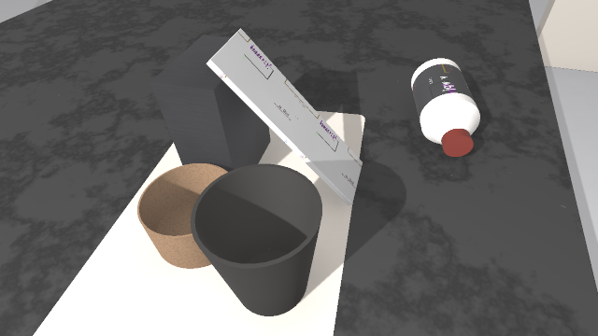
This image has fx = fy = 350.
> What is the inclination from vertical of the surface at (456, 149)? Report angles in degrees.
around 0 degrees
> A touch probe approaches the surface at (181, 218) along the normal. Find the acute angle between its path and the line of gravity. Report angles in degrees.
around 0 degrees
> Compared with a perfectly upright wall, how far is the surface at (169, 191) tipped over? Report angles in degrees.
around 0 degrees
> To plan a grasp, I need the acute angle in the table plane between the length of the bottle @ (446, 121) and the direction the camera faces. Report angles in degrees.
around 8 degrees
